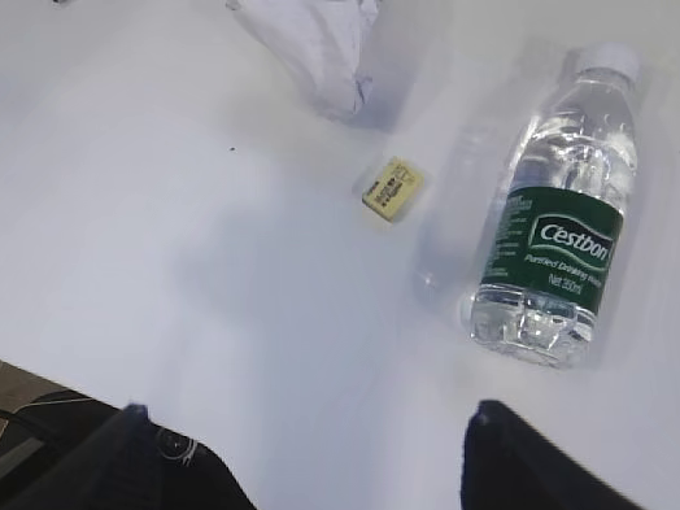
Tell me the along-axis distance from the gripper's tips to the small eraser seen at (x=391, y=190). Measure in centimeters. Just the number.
26.1
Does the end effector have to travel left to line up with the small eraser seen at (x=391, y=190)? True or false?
False.
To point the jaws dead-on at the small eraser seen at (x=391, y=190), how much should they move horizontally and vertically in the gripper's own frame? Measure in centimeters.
right: 5.4, down: 2.9
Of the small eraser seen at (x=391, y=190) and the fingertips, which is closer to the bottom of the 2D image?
The fingertips.
